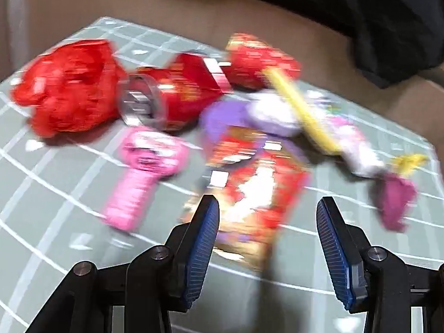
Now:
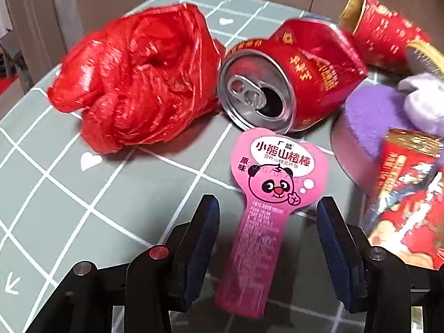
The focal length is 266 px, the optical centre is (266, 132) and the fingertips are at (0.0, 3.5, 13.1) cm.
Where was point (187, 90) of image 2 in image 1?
[100, 99]
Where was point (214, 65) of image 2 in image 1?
[118, 83]
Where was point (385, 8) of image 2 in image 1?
[256, 42]
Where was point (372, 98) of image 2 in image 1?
[228, 109]
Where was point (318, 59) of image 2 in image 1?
[187, 81]
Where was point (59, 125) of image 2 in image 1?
[12, 119]
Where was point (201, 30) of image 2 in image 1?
[112, 60]
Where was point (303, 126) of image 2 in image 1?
[171, 126]
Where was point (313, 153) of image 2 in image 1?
[176, 143]
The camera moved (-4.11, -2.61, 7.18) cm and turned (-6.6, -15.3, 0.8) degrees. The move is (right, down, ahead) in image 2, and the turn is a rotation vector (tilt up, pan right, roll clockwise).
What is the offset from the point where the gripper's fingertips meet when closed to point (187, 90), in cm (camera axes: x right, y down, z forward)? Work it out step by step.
In image 1: (100, 99)
Lens distortion: too large to triangulate
Depth ≈ 13.6 cm
Right of the camera ≈ -4.2 cm
Down from the camera ≈ -2.3 cm
Offset = (right, down, depth) − fingertips = (-4.2, -2.3, 13.6) − (0.0, 3.5, 13.1) = (-4.2, -5.8, 0.5) cm
Would the fingertips close on that exact spot? no
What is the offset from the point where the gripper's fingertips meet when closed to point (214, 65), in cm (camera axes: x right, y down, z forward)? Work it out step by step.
In image 1: (118, 83)
Lens distortion: too large to triangulate
Depth ≈ 14.4 cm
Right of the camera ≈ -2.9 cm
Down from the camera ≈ -3.8 cm
Offset = (right, down, depth) − fingertips = (-2.9, -3.8, 14.4) − (0.0, 3.5, 13.1) = (-2.9, -7.3, 1.3) cm
Would the fingertips close on that exact spot? no
